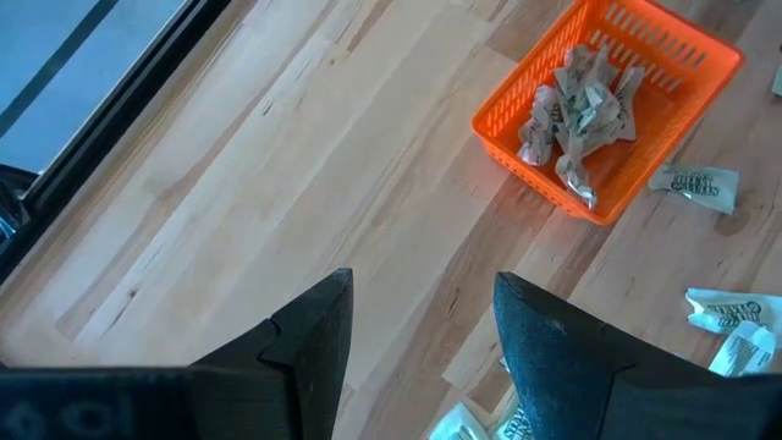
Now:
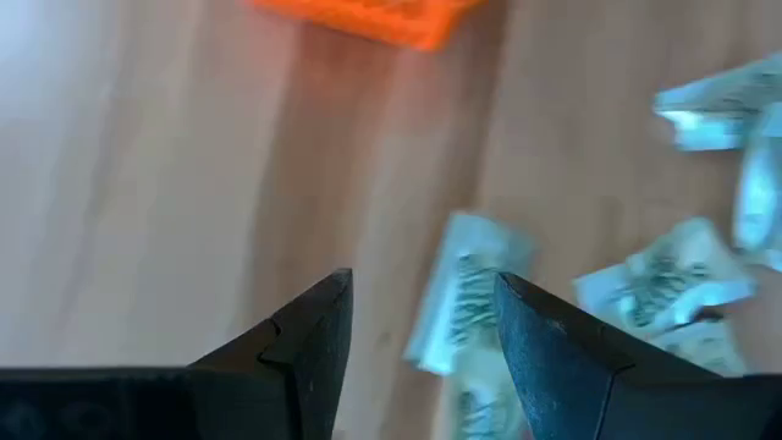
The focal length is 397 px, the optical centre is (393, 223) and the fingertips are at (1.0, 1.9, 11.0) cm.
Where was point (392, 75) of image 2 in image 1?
[546, 219]
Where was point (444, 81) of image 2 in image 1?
[573, 234]
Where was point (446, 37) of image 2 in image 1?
[582, 211]
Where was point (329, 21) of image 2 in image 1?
[522, 176]
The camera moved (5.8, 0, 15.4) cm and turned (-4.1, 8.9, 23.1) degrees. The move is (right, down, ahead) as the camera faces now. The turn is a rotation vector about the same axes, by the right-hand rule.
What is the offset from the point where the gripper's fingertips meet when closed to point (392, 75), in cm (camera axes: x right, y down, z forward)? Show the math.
In image 1: (546, 219)
Lens distortion: small
With the camera's turn undone = (546, 219) rotated by (4.1, -8.9, -23.1) degrees = (462, 146)
Parallax in y = 146 - 75 = 71 px
Pixels from centre = 146 - 223 = -77 px
Depth = (focal length * move down - pixels from centre * move ahead) / parallax = (397 * 0 - (-77) * 15.4) / 71 = (0 - (-1185.8)) / 71 = 1185.8 / 71 = 16.7 cm
Right of the camera = (x - centre x) * depth / focal length = (392 - 393) * 16.7 / 397 = 0.0 cm
Down from the camera = (y - centre y) * depth / focal length = (75 - 223) * 16.7 / 397 = -6.2 cm
Offset = (right, down, depth) - fingertips = (0.0, -6.2, 16.7) - (1.0, 1.9, 11.0) = (-1.0, -8.1, 5.7) cm
Between the fingers? no
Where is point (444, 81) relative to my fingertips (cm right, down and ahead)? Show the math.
In image 1: (573, 234)
Lens distortion: small
With the camera's turn undone = (573, 234) rotated by (4.1, -8.9, -23.1) degrees = (490, 150)
Parallax in y = 150 - 81 = 69 px
Pixels from centre = 150 - 223 = -73 px
Depth = (focal length * move down - pixels from centre * move ahead) / parallax = (397 * 0 - (-73) * 15.4) / 69 = (0 - (-1124.2)) / 69 = 1124.2 / 69 = 16.3 cm
Right of the camera = (x - centre x) * depth / focal length = (444 - 393) * 16.3 / 397 = 2.1 cm
Down from the camera = (y - centre y) * depth / focal length = (81 - 223) * 16.3 / 397 = -5.8 cm
Offset = (right, down, depth) - fingertips = (2.1, -5.8, 16.3) - (1.0, 1.9, 11.0) = (1.1, -7.7, 5.3) cm
Between the fingers? no
